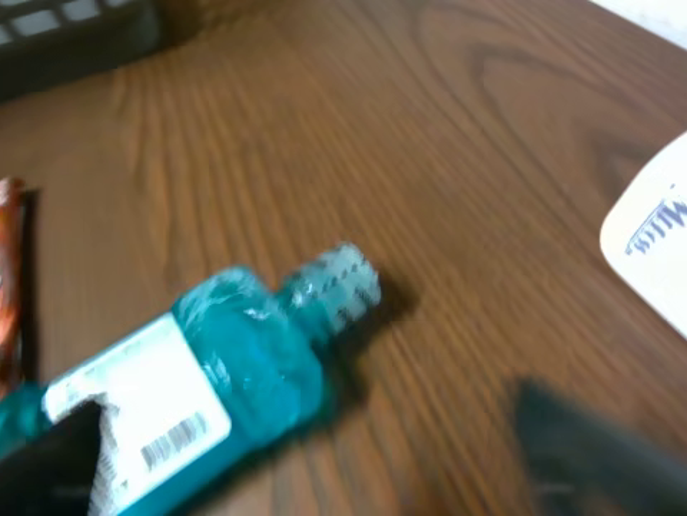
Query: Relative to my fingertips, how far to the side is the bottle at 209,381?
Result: Left by 31 millimetres
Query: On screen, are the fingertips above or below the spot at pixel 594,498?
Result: Above
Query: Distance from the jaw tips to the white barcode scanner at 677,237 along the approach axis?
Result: 89 millimetres
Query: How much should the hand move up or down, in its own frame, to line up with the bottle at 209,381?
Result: Down by 39 millimetres
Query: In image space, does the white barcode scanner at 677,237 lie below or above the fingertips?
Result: Above
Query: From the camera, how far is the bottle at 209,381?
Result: 166 millimetres
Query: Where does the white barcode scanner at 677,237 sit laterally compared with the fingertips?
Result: Right by 143 millimetres
